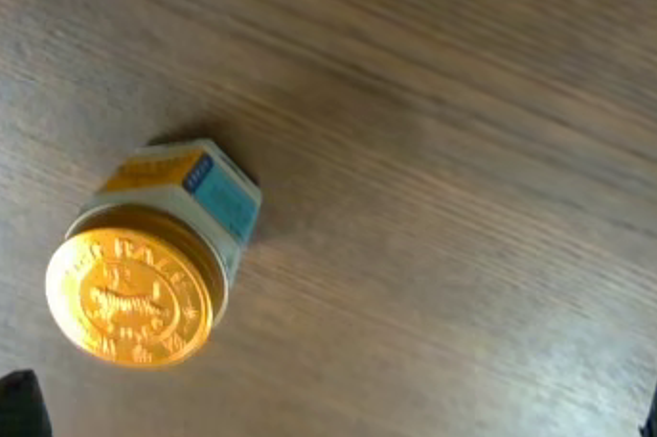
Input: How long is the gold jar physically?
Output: 6.0 centimeters.
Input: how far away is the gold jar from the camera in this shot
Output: 13.5 centimeters.
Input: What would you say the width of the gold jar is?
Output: 3.8 centimeters.
